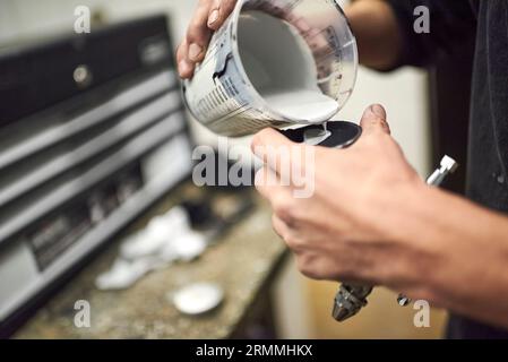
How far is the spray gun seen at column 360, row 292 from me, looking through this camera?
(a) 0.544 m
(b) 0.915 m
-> a
